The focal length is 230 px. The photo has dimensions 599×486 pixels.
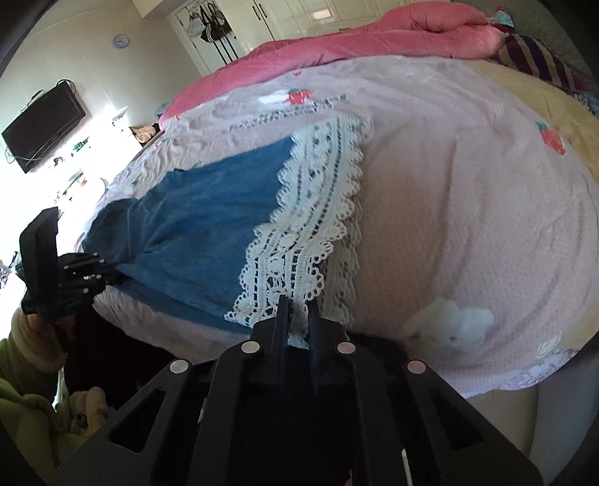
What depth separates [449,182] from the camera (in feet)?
0.474

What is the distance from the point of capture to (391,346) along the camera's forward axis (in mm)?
122

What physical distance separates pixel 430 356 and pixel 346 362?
8.2 centimetres

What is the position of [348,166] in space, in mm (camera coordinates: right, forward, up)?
(40, 168, 62)

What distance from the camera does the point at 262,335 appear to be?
0.086 meters

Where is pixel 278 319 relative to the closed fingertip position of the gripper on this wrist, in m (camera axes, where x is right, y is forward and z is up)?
(-0.009, -0.033, 0.005)

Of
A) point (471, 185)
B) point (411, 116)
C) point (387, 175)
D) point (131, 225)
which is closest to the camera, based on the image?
point (471, 185)

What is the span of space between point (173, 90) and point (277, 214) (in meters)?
3.256

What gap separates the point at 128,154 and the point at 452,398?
212.4cm

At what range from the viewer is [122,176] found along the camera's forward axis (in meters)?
0.672

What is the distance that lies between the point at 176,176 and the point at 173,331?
0.216m

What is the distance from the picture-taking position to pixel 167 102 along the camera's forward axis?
2.036 m

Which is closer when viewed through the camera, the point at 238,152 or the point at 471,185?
the point at 471,185

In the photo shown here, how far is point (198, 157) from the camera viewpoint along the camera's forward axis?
40.8 centimetres

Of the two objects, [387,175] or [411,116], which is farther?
[411,116]

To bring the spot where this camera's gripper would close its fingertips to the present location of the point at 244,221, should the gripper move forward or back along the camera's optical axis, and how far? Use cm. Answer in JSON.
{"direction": "forward", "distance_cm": 5.9}

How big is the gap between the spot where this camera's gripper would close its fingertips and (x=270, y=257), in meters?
0.037

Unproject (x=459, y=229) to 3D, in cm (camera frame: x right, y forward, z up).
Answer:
(10.8, 12.5, 1.1)

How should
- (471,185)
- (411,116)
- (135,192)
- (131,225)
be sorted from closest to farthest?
(471,185), (411,116), (131,225), (135,192)

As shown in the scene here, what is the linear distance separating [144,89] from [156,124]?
87.2 cm

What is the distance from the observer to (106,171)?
1.221 meters

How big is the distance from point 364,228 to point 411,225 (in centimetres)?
3.3

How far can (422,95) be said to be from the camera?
24.2 centimetres

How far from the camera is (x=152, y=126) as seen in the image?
1565 millimetres

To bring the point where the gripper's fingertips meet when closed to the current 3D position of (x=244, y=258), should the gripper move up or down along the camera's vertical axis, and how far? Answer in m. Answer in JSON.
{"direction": "up", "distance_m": 0.028}

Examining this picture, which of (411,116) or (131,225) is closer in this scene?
(411,116)

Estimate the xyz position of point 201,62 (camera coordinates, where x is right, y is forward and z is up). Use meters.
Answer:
(-1.467, 2.437, 2.823)
